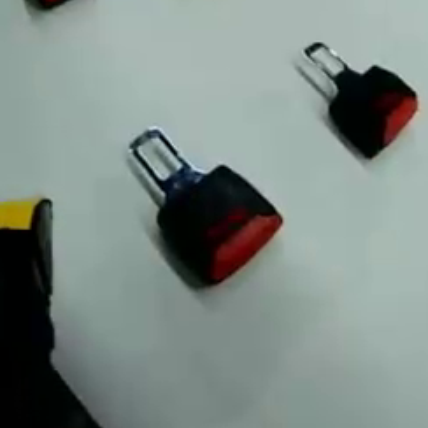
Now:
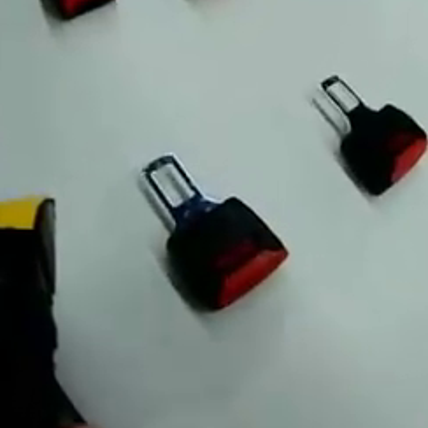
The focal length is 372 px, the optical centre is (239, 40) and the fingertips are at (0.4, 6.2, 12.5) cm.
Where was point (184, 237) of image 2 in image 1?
[174, 210]
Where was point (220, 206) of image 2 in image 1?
[208, 175]
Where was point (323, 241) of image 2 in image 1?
[317, 204]
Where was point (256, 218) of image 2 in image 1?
[247, 185]
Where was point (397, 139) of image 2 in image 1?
[385, 99]
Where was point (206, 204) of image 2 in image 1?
[194, 175]
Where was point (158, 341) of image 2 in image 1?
[156, 319]
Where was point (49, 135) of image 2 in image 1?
[35, 122]
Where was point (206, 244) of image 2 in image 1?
[196, 216]
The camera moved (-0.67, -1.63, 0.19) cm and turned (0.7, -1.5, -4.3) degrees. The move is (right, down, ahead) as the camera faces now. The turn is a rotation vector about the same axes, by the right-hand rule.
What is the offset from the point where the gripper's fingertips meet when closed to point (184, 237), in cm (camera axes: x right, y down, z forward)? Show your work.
Match in image 1: (174, 210)
Lens distortion: too large to triangulate
Depth by eye ≈ 16.2 cm
Right of the camera ≈ -2.7 cm
Down from the camera ≈ 9.6 cm
Offset = (right, down, depth) - fingertips = (-2.7, 9.6, 16.2) - (0.4, 6.2, 12.5) = (-3.1, 3.4, 3.7) cm
If I closed now, would that point be between the fingertips? no
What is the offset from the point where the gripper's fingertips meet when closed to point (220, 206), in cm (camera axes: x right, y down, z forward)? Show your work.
Match in image 1: (208, 175)
Lens distortion: too large to triangulate
Depth by eye ≈ 17.6 cm
Right of the camera ≈ -1.0 cm
Down from the camera ≈ 8.4 cm
Offset = (right, down, depth) - fingertips = (-1.0, 8.4, 17.6) - (0.4, 6.2, 12.5) = (-1.4, 2.2, 5.1) cm
If I closed now, would that point be between the fingertips? no
